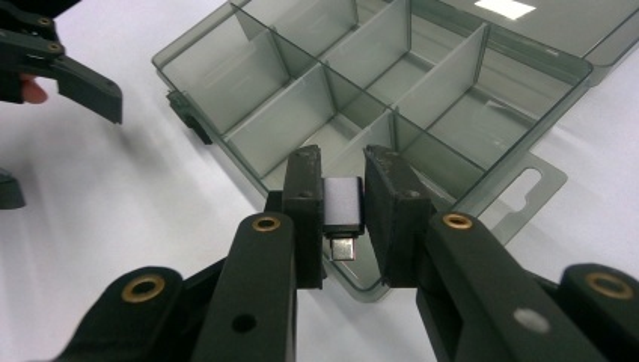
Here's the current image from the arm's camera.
Query: The surface at (x=124, y=76) further away than the small silver metal adapter at (x=344, y=205)? True or false?
Result: True.
Query: Could you work out the distance between the small silver metal adapter at (x=344, y=205) and the surface at (x=594, y=49)? Round it. Say it as you would aloud.
Result: Nineteen centimetres.
Query: Which has more distance from the camera: the surface at (x=201, y=237) or the surface at (x=526, y=252)?
Result: The surface at (x=201, y=237).
Query: how much behind the surface at (x=580, y=322) is the surface at (x=615, y=100)
Round it. Say it as you would aloud.
Result: Eleven centimetres.
Query: Does the surface at (x=83, y=62) sit beyond the 10 centimetres mark from the camera? True or false?
Result: True.
Query: What's the camera depth reading for the surface at (x=594, y=49)? Round it. Say it as you would aloud.
Result: Eighteen centimetres.
